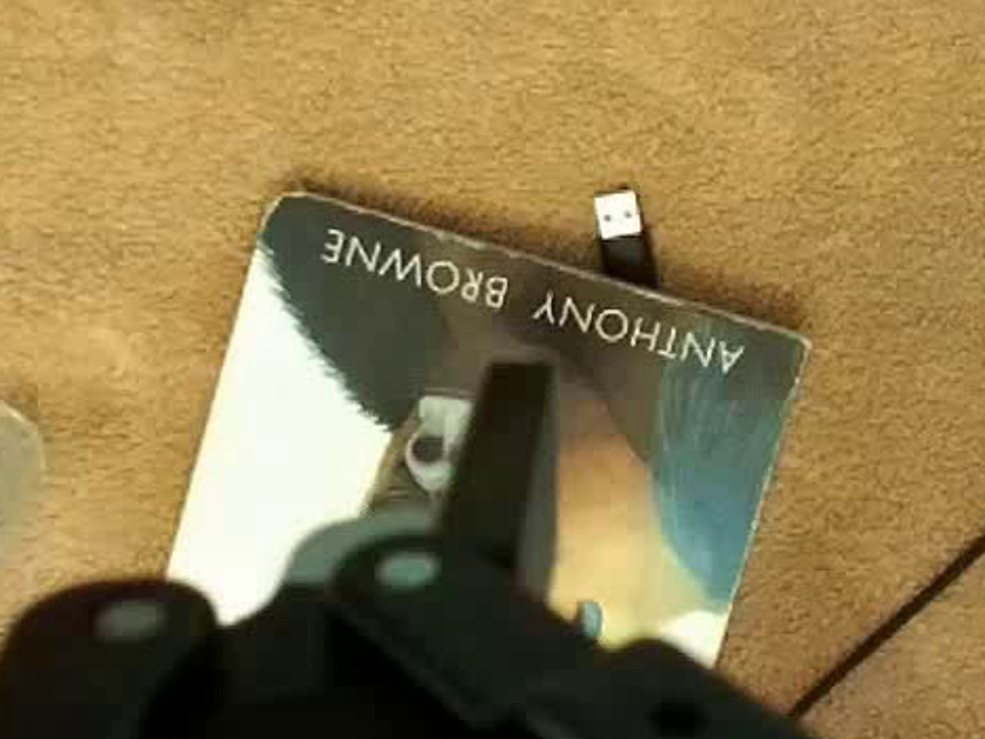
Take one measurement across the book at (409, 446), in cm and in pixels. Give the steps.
Actual span ≈ 16.0 cm
Opposite edges: (216, 392), (749, 541)
Apparent span = √((749 - 216)² + (541 - 392)²) = 553 px
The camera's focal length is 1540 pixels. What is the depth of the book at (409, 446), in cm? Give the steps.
Distance = focal length × actual span / apparent span = 1540 × 16.0 / 553 = 44.6 cm
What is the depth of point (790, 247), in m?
0.46
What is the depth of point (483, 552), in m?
0.12
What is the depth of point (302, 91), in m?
0.45
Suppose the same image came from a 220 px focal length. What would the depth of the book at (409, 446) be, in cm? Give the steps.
Distance = focal length × actual span / apparent span = 220 × 16.0 / 553 = 6.4 cm
